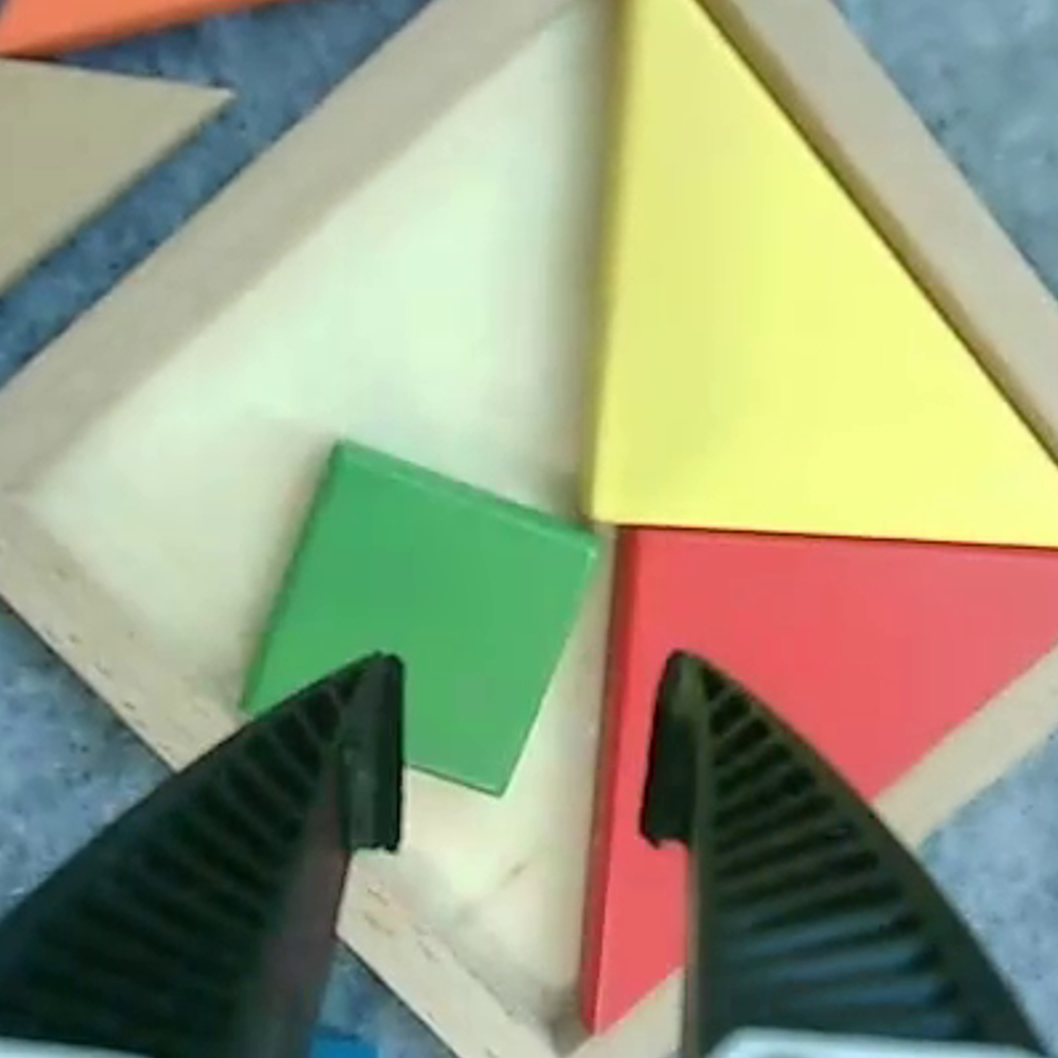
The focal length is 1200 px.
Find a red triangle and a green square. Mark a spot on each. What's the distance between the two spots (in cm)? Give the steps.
Red triangle: pixel (800, 680), depth ≈ 15.2 cm
Green square: pixel (430, 611), depth ≈ 14.5 cm
Gap in the image plane ≈ 4.8 cm
Depth gap = 15.2 - 14.5 = 0.7 cm
Straight-line distance = √(gap in the image plane² + depth gap²) = √(4.8² + 0.7²) = 4.9 cm
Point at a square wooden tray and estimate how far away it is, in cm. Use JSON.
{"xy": [299, 209], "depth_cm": 14.0}
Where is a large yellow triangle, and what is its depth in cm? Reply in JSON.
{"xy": [774, 337], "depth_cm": 14.6}
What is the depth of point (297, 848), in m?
0.10
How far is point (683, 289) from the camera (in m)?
0.14
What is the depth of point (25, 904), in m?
0.09
